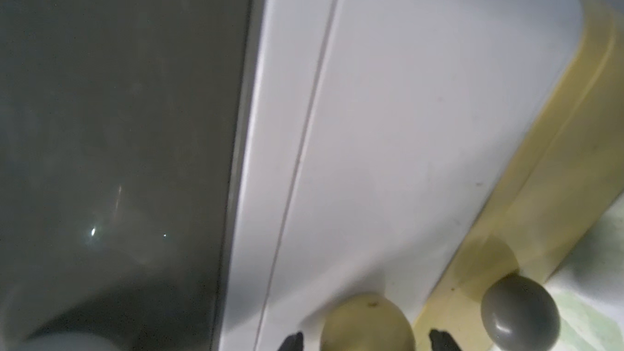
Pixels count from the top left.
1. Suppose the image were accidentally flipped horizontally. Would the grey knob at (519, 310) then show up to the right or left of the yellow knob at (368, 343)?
left
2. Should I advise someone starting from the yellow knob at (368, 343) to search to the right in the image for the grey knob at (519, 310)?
yes
